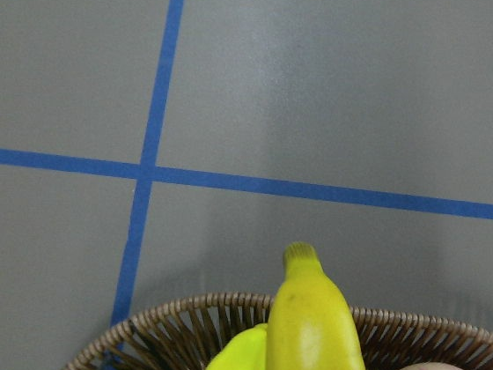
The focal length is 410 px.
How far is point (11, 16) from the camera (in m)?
0.28
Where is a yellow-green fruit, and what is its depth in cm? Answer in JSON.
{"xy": [315, 369], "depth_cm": 13.1}
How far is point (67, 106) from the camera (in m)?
0.27
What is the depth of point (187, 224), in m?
0.26
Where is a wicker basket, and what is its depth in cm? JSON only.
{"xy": [159, 351], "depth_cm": 22.0}
